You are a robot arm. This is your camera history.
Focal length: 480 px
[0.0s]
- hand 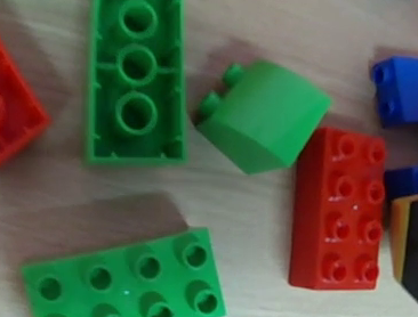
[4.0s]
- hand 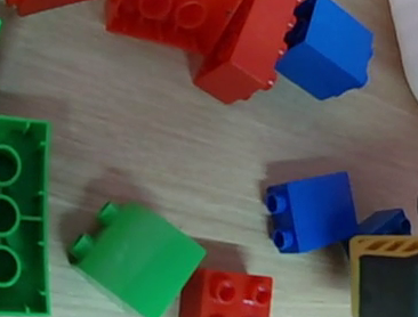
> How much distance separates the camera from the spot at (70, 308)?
16.6 cm
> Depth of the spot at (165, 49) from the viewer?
20.3 cm
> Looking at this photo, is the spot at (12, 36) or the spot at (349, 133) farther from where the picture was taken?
The spot at (349, 133)
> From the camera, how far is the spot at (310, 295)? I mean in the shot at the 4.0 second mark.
21.9 cm
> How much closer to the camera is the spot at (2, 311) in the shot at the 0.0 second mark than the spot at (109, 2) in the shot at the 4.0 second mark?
3.7 cm
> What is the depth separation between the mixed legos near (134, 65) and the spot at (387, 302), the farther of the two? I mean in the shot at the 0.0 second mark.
5.0 cm
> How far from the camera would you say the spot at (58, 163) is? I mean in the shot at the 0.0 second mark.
16.0 cm
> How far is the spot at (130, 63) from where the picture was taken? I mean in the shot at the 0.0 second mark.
15.8 cm
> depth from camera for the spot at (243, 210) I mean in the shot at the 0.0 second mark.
18.5 cm
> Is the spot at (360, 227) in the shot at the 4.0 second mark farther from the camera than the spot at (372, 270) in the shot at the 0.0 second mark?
Yes
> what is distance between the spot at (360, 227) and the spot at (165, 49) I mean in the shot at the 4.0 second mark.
12.6 cm
